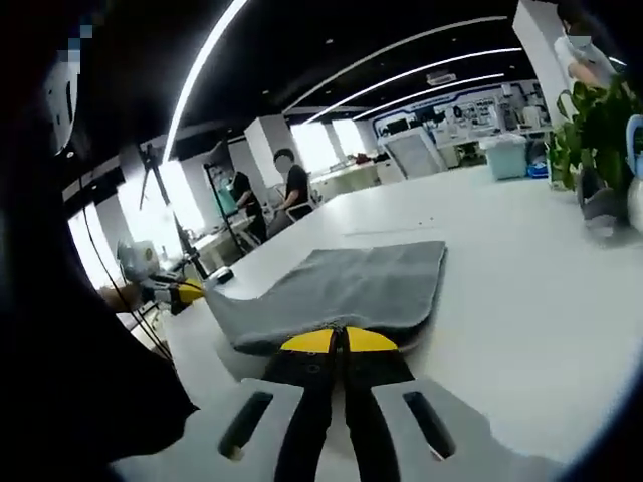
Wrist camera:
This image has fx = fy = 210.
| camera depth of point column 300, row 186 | 2.3 m |
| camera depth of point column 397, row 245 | 0.4 m |
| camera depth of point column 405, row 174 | 1.4 m |
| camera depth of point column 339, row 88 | 4.3 m |
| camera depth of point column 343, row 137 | 5.7 m |
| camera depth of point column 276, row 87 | 3.2 m |
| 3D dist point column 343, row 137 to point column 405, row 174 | 5.0 m |
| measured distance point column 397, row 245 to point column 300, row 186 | 2.0 m |
